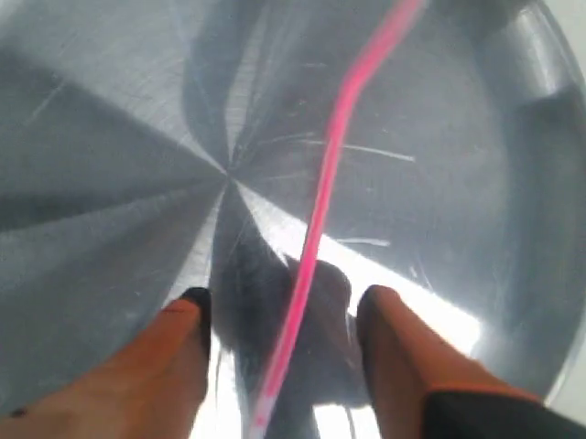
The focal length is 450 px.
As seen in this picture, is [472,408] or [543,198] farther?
[543,198]

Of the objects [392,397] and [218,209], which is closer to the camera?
[392,397]

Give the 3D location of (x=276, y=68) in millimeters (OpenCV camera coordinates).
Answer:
(-6, -48, 165)

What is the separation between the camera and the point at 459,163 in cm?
16.2

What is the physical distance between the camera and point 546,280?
15.6 centimetres

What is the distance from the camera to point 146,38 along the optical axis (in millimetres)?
161

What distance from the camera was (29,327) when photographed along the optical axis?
148 mm

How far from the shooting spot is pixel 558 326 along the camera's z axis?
15.3cm

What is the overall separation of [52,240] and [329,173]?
97 mm

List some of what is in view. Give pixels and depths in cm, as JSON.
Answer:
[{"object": "round shiny stainless-steel plate", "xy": [111, 136], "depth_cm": 15.6}, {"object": "thin pink-red plastic stick", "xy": [326, 182], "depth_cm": 16.3}]

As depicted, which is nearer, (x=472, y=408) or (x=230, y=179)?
(x=472, y=408)

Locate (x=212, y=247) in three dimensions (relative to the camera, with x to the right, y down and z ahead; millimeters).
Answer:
(-28, 17, 159)

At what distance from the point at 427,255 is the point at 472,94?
6.1cm

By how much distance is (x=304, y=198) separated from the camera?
16.3 cm

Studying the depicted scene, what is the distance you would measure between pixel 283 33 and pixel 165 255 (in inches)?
3.55

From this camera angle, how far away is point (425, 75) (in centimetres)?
16.5

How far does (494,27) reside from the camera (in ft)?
0.540

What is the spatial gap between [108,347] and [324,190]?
3.50 inches
